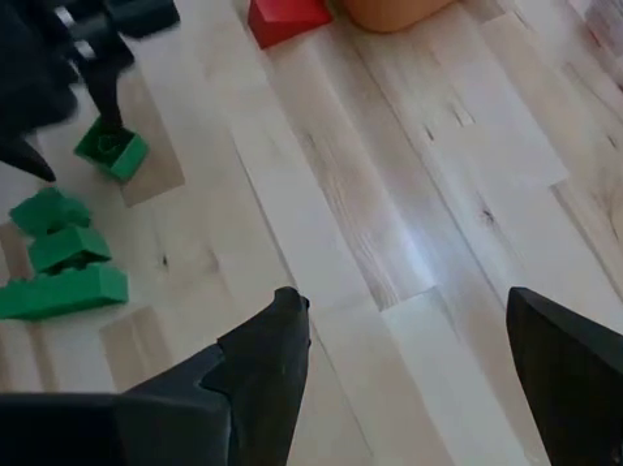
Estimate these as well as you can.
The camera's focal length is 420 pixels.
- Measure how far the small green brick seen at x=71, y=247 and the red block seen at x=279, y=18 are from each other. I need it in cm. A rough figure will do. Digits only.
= 22
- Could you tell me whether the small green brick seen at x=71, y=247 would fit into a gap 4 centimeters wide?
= yes
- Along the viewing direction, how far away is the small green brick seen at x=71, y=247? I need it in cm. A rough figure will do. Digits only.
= 27
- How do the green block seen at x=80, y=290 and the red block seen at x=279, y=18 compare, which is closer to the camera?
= green block
